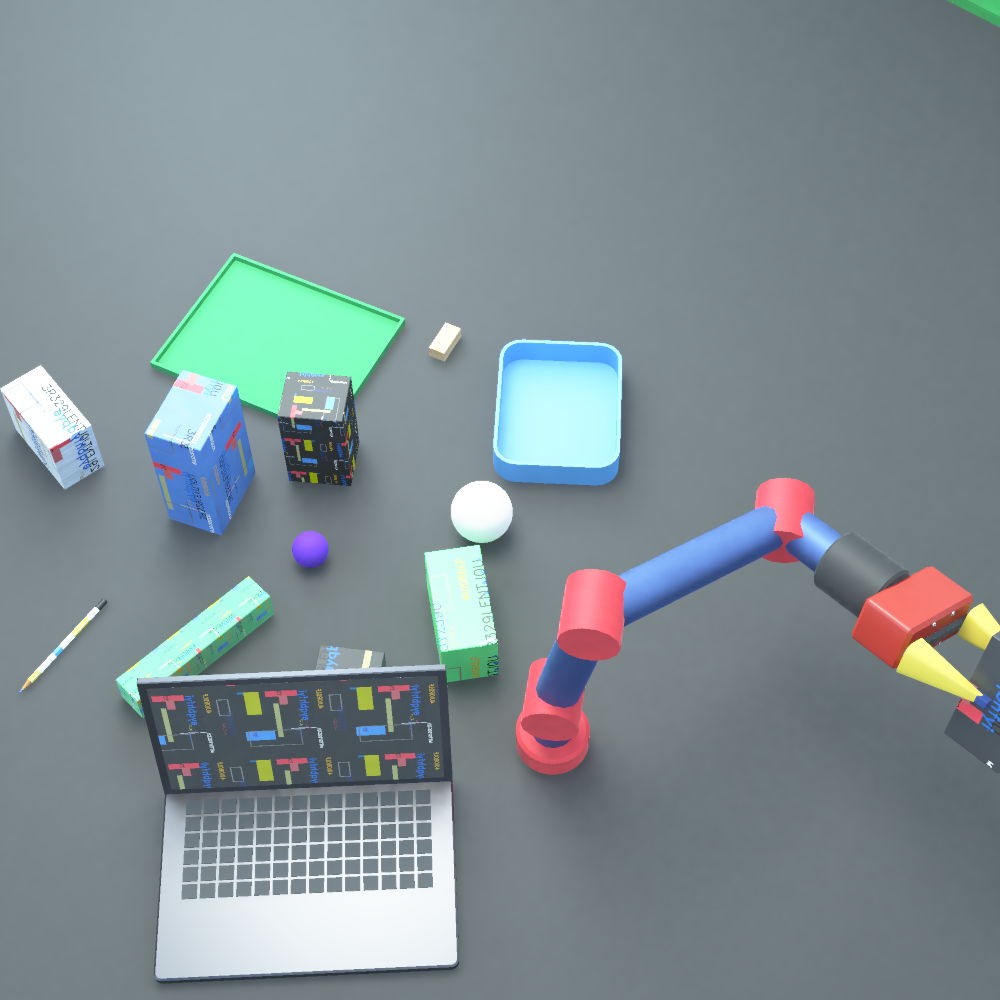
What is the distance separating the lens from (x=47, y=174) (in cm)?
245.5

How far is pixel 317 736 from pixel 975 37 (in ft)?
4.831

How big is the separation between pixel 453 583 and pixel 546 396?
341 millimetres

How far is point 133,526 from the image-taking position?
2.132m

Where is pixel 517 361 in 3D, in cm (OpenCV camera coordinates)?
(2.2, -17.6, 226.3)

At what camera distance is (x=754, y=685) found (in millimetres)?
2007

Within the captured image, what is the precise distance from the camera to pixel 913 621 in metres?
1.726

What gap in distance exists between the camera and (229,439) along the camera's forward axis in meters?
2.054

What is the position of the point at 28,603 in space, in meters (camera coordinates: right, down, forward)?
(-0.550, 0.121, 2.073)

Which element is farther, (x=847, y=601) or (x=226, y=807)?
(x=226, y=807)

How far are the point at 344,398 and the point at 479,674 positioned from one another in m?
0.358

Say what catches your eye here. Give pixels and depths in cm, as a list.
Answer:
- ball (310, 549): 206.5 cm

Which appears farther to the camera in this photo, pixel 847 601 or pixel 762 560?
pixel 762 560

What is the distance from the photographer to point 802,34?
102.38 inches

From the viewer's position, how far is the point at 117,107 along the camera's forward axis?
2.526m

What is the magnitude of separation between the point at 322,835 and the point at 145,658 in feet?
0.946

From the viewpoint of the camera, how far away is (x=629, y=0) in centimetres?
264.4

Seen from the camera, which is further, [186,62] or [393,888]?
[186,62]
